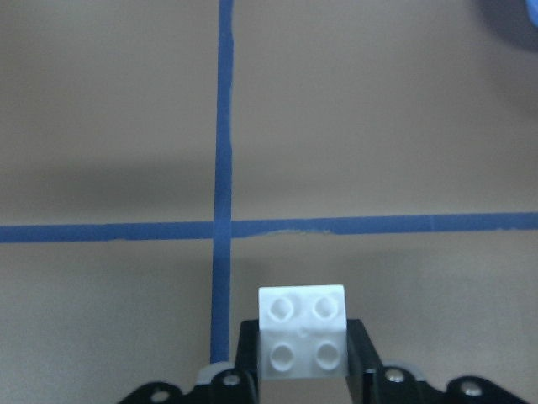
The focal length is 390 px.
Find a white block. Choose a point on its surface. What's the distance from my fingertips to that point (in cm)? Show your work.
Where the fingertips would meet: pixel (301, 343), depth ≈ 16.0 cm
White block: pixel (303, 344), depth ≈ 13.6 cm
Forward = object depth − fingertip depth = 13.6 − 16.0 = -2.4 cm
Right of the fingertips ≈ -0.1 cm
Down from the fingertips ≈ -0.8 cm
Distance = √(forward² + right² + down²) = √((-2.4)² + (-0.1)² + (-0.8)²) = 2.5 cm
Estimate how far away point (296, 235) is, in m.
0.22
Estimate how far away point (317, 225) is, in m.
0.22
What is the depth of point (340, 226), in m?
0.22
